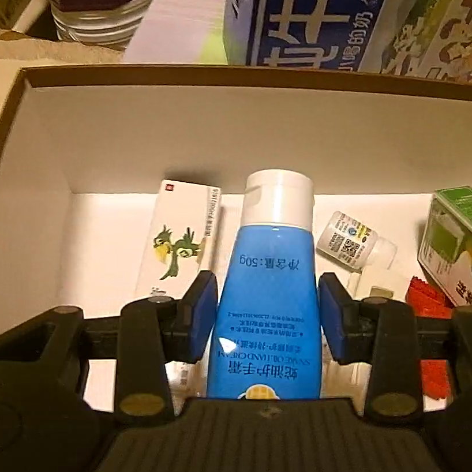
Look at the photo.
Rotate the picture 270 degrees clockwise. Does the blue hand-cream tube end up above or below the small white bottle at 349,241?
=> below
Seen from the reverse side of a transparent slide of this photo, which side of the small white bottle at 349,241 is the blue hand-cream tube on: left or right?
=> right
